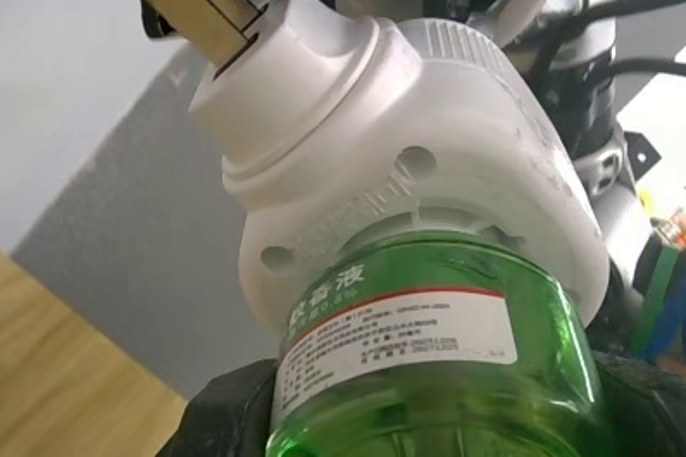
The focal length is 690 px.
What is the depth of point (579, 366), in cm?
7.8
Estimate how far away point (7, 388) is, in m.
0.402
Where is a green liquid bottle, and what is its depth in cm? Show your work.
Location: (440, 452)
Edges: (271, 439), (597, 381)
Apparent span = √((597 - 271)² + (439 - 381)²) = 331 px
Actual span ≈ 3.7 cm
Distance from the camera = focal length · actual span / apparent span = 690 · 3.7 / 331 = 7.7 cm
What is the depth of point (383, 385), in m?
0.070
